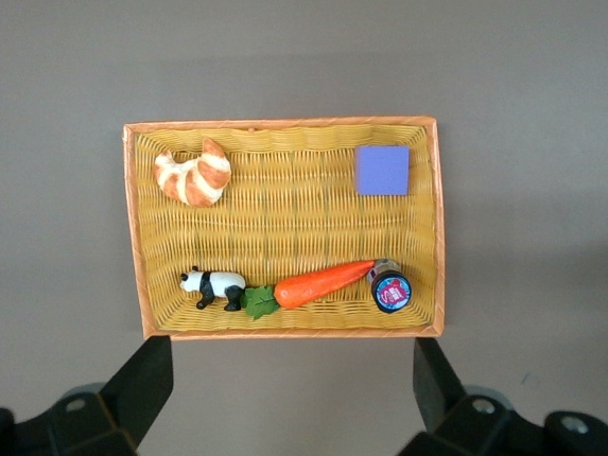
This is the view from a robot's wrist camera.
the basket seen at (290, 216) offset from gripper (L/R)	left: 3.0 cm
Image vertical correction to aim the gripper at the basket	up
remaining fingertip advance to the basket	41.7 cm
